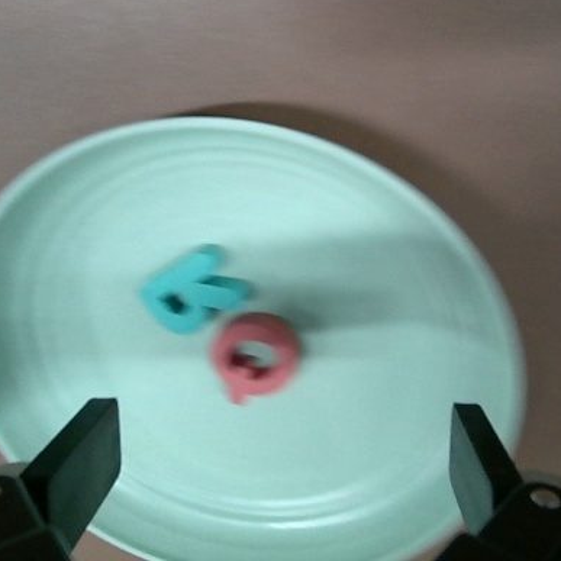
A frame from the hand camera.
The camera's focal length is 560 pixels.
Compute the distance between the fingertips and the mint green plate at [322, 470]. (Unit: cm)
8.4
